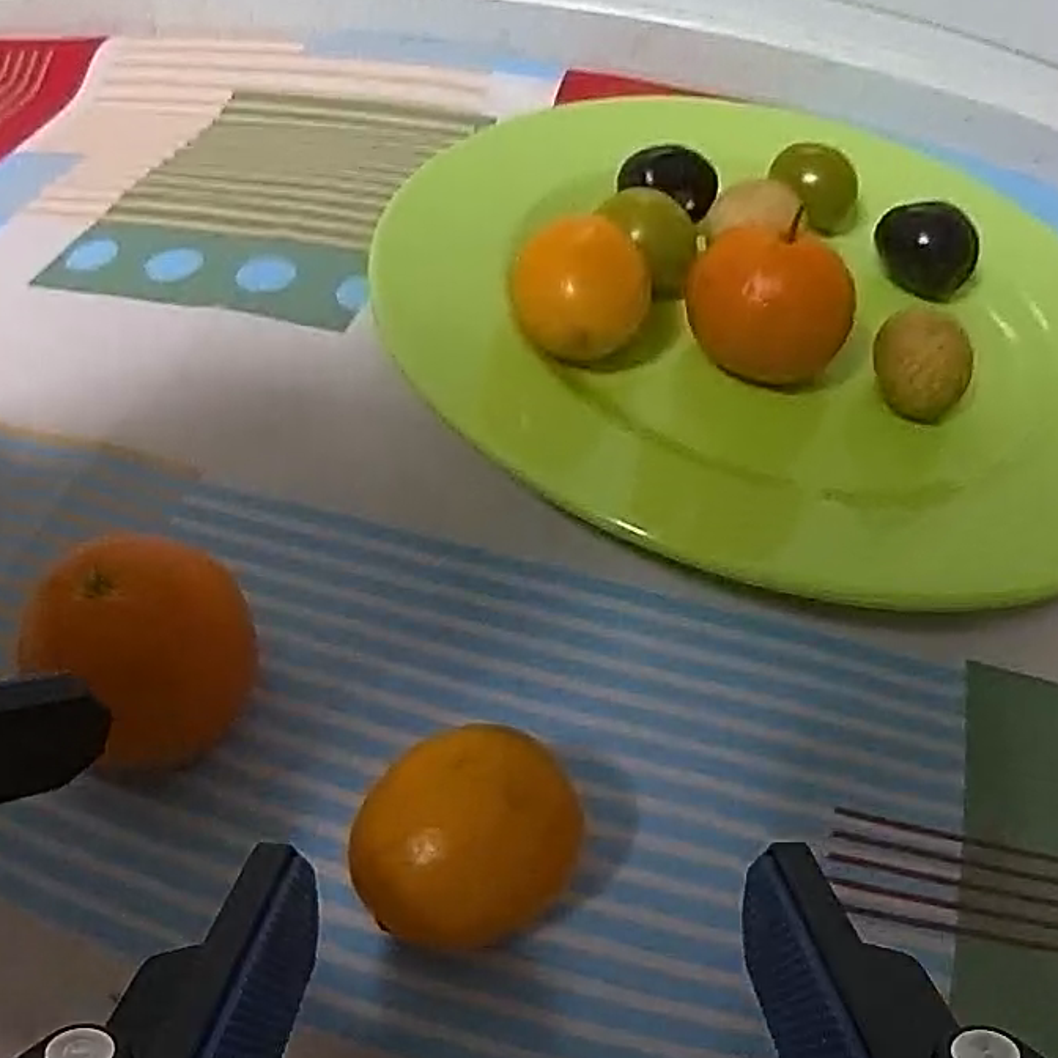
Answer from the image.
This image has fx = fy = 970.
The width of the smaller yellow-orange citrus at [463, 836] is 0.035 metres.
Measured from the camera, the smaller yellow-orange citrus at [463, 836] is 0.128 metres away.
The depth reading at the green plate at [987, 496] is 0.196 metres.
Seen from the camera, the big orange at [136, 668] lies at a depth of 0.137 metres.
